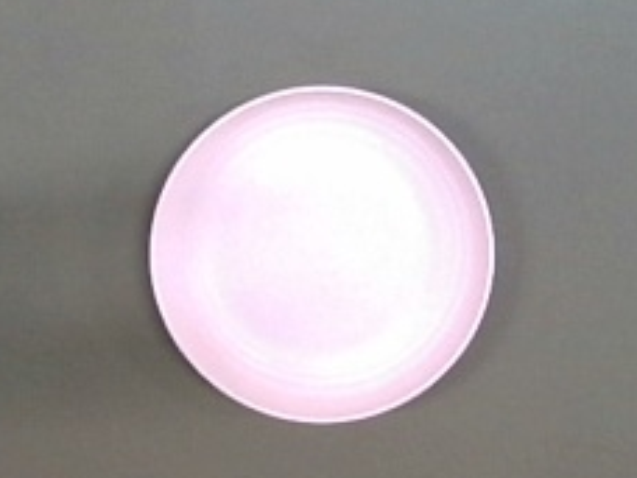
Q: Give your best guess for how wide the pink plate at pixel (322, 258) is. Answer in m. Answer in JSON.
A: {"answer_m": 0.197}
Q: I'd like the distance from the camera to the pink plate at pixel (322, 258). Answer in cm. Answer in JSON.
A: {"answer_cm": 63.0}
